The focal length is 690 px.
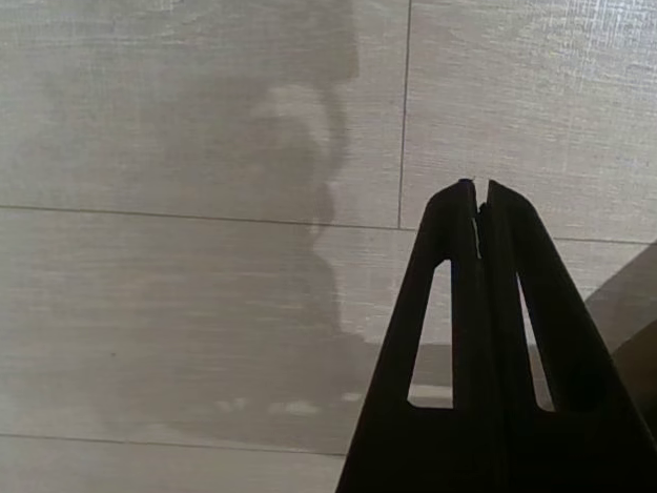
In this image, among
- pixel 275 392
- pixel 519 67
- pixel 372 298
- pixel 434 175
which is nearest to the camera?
pixel 519 67

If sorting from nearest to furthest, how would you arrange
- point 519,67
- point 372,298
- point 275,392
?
point 519,67
point 372,298
point 275,392

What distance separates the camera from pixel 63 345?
0.53m

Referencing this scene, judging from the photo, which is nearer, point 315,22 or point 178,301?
point 315,22

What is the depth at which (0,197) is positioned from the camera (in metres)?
0.49

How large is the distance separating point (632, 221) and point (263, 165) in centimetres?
24.6

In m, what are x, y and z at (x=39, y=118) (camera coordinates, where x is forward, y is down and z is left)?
(0.460, -0.082, 0.182)

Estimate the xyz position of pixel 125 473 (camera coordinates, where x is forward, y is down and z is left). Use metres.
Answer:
(0.577, 0.182, 0.160)

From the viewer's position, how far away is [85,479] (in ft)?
1.92

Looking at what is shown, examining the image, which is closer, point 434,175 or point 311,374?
point 434,175

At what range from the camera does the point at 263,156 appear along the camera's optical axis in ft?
1.47

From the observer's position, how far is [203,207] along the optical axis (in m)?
0.47

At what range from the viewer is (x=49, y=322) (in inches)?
20.78

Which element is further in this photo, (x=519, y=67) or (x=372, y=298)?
(x=372, y=298)

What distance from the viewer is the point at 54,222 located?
491mm

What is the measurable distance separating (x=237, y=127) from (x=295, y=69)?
0.05 metres

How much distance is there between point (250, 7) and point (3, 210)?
8.82 inches

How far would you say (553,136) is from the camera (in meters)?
0.42

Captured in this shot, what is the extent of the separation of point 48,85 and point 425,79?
0.23 m

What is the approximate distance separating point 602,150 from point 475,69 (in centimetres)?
9.7

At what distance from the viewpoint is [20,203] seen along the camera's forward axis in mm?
488

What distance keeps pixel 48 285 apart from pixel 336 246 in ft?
0.69

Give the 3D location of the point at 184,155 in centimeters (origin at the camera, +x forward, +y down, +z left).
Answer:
(45.6, -6.0, 9.1)
